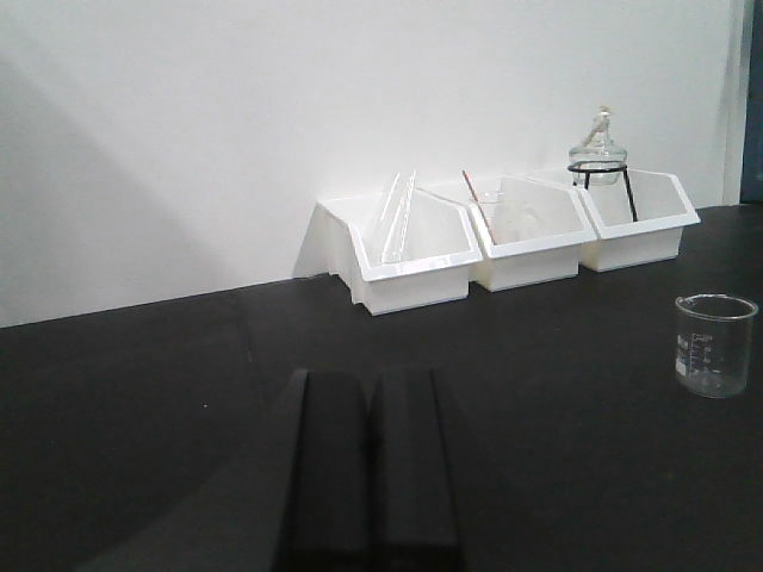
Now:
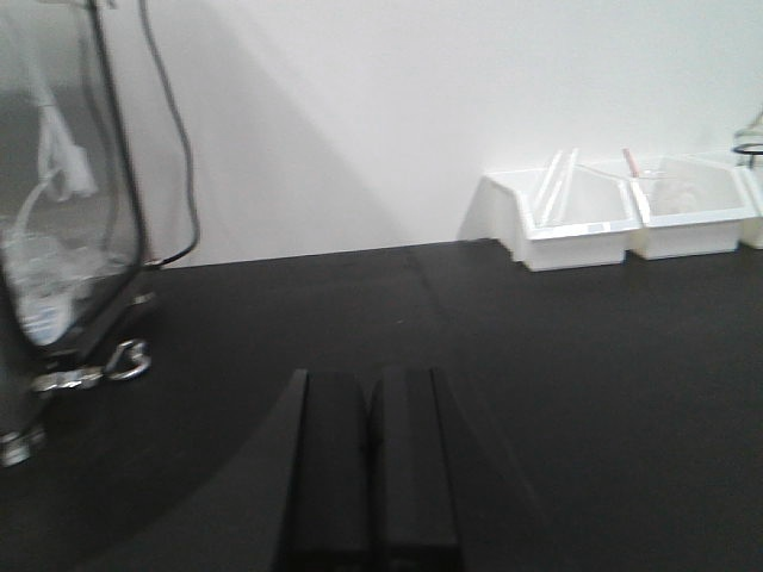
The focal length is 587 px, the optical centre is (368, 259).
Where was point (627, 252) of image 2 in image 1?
[472, 283]
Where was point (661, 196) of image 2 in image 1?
[502, 220]
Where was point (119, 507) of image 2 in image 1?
out of view
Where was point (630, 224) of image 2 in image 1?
[471, 256]
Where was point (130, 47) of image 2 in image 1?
out of view
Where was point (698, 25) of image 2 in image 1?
[526, 38]
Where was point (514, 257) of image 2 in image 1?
[353, 299]
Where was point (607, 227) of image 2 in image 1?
[448, 260]
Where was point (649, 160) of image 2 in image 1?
[488, 180]
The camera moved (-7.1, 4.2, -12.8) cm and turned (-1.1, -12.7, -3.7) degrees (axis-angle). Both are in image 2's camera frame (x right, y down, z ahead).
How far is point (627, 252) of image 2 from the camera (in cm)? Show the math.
Match in image 1: (472, 283)
Lens distortion: small
With the camera's turn undone = (472, 283) rotated by (1.1, 12.7, 3.7) degrees = (612, 284)
Parallax in y = 284 - 252 = 32 px
Pixels from centre = 284 - 259 = 25 px
Depth = (focal length * move down - pixels from centre * move ahead) / parallax = (587 * 4.2 - 25 * (-12.8)) / 32 = (2465.4 - (-320)) / 32 = 2785.4 / 32 = 87.0 cm
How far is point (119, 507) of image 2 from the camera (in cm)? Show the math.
Match in image 1: out of view, so can't triangulate
Estimated depth ~ 41.6 cm
